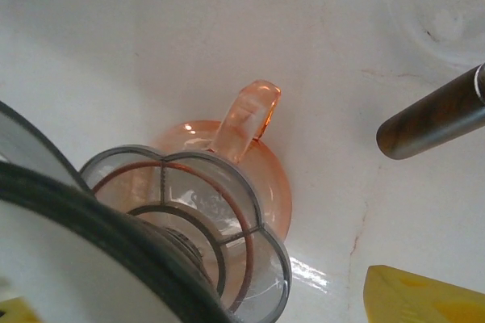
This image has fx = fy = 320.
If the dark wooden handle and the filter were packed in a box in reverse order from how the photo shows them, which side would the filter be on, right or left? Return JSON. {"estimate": "right"}
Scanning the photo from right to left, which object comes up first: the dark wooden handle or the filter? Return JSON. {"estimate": "the dark wooden handle"}
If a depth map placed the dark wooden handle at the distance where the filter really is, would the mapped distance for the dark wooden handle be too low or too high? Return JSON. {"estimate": "too low"}
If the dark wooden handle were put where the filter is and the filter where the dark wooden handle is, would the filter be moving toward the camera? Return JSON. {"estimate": "no"}
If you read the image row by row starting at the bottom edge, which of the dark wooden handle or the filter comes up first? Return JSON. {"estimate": "the filter"}
